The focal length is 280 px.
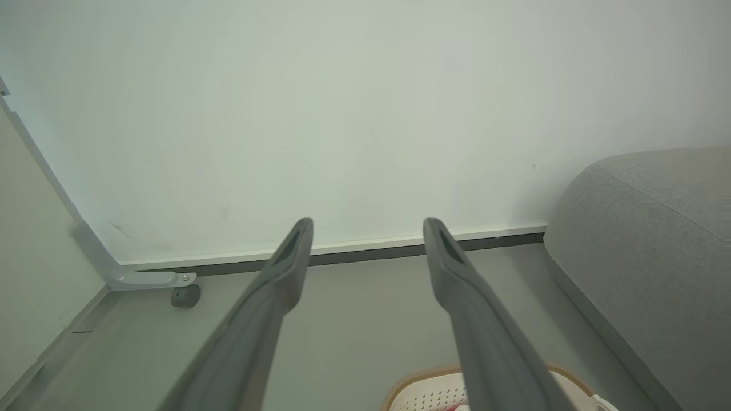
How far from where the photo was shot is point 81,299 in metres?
0.56

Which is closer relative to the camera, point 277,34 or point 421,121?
point 277,34

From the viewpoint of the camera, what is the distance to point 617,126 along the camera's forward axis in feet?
2.06

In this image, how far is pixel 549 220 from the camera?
0.60 m

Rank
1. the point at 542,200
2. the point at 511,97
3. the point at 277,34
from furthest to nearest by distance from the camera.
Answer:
the point at 542,200 > the point at 511,97 > the point at 277,34

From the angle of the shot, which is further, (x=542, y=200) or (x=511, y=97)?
(x=542, y=200)

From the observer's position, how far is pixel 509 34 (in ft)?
1.66

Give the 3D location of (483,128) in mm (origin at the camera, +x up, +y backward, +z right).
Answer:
(195, -605, 259)

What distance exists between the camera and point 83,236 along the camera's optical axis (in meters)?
0.55

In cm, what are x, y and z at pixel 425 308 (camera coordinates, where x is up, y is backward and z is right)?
(-21.2, -64.9, 14.0)

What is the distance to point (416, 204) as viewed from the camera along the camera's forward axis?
2.312ft

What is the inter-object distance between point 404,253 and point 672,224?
21.33 inches

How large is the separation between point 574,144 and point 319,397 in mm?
780

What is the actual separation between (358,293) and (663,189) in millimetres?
608

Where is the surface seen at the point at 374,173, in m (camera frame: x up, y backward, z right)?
(0.102, -0.643, 0.023)

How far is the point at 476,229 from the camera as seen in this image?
77.6 centimetres

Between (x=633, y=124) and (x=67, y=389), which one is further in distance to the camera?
(x=633, y=124)

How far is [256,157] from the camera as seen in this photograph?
592 mm

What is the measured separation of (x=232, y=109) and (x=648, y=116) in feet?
3.05

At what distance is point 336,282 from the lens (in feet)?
2.39

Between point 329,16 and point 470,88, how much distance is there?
29.7cm

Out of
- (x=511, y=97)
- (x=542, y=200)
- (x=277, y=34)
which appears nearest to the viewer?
(x=277, y=34)

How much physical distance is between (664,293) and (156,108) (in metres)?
0.90
